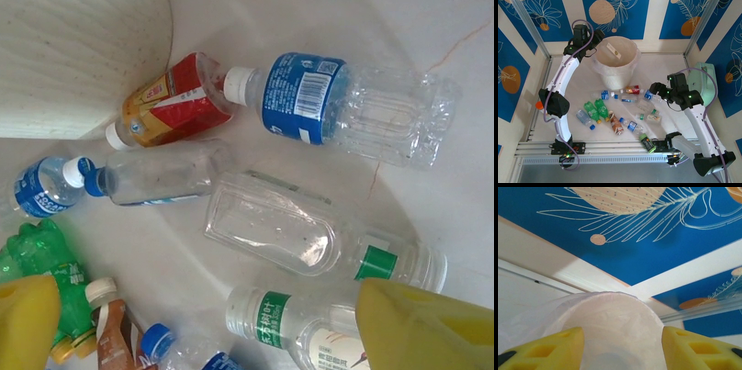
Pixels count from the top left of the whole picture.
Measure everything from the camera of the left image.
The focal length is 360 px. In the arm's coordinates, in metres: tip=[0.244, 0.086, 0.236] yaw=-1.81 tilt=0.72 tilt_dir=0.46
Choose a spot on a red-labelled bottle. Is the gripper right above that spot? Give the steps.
Red-labelled bottle: at (173, 110)
Where the gripper would land: (330, 229)
Error right in the picture ≈ -0.127 m
Error up in the picture ≈ 0.093 m
Picture right, in the arm's axes = (cos(yaw), sin(yaw)) = (cos(-1.81), sin(-1.81)) = (-0.237, -0.972)
Picture up, in the arm's axes = (-sin(yaw), cos(yaw)) = (0.972, -0.237)
Move = error right × picture right + error up × picture up = -0.127 × (-0.237, -0.972) + 0.093 × (0.972, -0.237) = (0.120, 0.101) m
New position = tip + move = (0.244, 0.086) + (0.120, 0.101) = (0.364, 0.187) m
Length of the move = √(0.120² + 0.101²) = 0.157 m
Lined up (within 0.02 m)? 0.157 ≥ 0.02, so no
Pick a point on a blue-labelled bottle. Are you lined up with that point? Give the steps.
Blue-labelled bottle: at (343, 110)
Where the gripper would land: (330, 229)
Error right in the picture ≈ 0.009 m
Error up in the picture ≈ 0.078 m
Picture right, in the arm's axes = (cos(yaw), sin(yaw)) = (cos(-1.81), sin(-1.81)) = (-0.237, -0.972)
Picture up, in the arm's axes = (-sin(yaw), cos(yaw)) = (0.972, -0.237)
Move = error right × picture right + error up × picture up = 0.009 × (-0.237, -0.972) + 0.078 × (0.972, -0.237) = (0.074, -0.027) m
New position = tip + move = (0.244, 0.086) + (0.074, -0.027) = (0.318, 0.059) m
Length of the move = √(0.074² + (-0.027)²) = 0.079 m
Lined up (within 0.02 m)? 0.079 ≥ 0.02, so no
